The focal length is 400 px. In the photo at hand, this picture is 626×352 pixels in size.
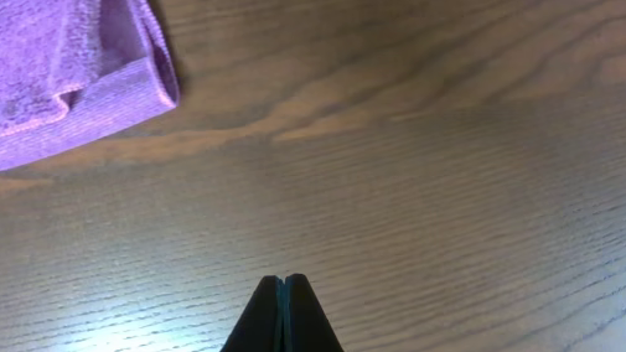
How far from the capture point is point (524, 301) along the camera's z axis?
10.80 inches

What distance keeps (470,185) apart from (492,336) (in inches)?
3.87

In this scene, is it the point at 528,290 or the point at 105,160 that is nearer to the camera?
the point at 105,160

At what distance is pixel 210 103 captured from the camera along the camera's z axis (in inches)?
9.67

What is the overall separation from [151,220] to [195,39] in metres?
0.12

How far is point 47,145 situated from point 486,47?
0.928 ft

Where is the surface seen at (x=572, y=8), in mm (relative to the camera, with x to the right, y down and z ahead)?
(174, -114, 279)

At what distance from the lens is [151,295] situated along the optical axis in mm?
241

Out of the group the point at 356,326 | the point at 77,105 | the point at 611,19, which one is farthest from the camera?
the point at 611,19

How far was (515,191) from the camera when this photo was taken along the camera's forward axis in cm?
27.3

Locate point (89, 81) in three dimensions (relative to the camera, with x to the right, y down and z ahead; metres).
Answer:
(-0.127, -0.054, 0.216)

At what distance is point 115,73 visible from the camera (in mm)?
222

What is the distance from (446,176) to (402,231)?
46mm

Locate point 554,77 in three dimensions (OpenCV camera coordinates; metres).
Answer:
(0.160, -0.066, 0.277)

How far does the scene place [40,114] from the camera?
0.688ft

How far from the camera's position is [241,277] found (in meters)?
0.25

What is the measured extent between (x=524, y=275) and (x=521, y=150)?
8.2 cm

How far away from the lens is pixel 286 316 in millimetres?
75

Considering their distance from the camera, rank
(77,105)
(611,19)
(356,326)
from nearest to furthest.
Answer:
1. (77,105)
2. (356,326)
3. (611,19)

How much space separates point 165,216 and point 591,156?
281 millimetres

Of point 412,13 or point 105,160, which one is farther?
point 412,13

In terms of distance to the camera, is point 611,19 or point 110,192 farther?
point 611,19

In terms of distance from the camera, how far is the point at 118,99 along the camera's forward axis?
221 mm
